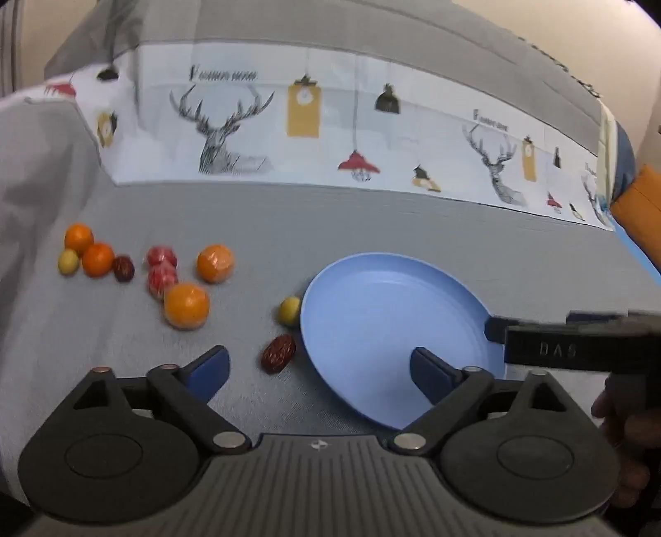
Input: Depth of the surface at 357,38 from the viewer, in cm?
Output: Depth: 47.8 centimetres.
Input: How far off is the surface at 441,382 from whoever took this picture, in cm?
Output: 10.3 centimetres, roughly.
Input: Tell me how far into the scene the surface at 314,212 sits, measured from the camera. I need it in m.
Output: 0.421 metres or so.
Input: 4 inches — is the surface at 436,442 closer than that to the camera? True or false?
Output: true
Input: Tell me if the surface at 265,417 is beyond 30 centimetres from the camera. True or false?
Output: false
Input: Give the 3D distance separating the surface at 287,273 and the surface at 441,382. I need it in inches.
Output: approx 9.4 inches
